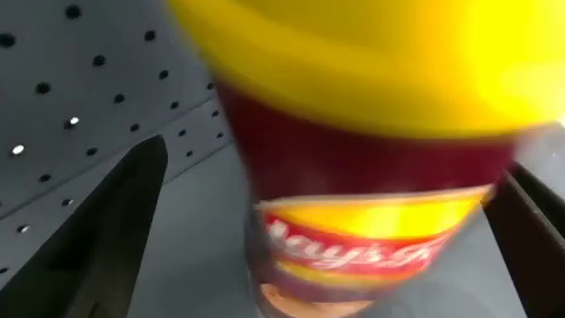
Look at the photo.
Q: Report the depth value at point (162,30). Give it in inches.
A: 8.0 in
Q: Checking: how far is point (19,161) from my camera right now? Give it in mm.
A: 196 mm
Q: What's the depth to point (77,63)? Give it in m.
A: 0.185 m
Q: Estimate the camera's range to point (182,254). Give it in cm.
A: 24.0 cm
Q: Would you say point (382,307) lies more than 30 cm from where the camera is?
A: no
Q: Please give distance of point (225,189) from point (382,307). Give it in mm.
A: 126 mm
